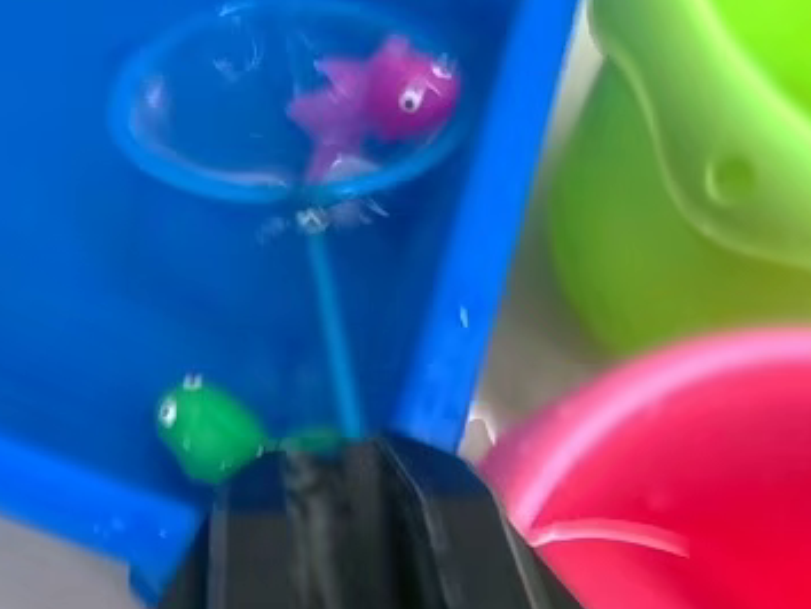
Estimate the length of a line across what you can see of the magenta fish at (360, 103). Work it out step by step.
Actual size: about 3.4 cm
Opposite edges: (302, 128), (449, 65)
Size in pixels = sqrt((449 - 302)^2 + (128 - 65)^2) = 160 px
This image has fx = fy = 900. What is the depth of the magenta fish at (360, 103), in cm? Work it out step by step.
Depth = focal length * actual size / size in pixels = 900 * 3.4 / 160 = 19.1 cm
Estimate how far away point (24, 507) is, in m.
0.121
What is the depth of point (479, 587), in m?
0.064
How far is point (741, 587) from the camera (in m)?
0.174
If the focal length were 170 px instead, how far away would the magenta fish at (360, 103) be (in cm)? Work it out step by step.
Depth = focal length * actual size / size in pixels = 170 * 3.4 / 160 = 3.6 cm
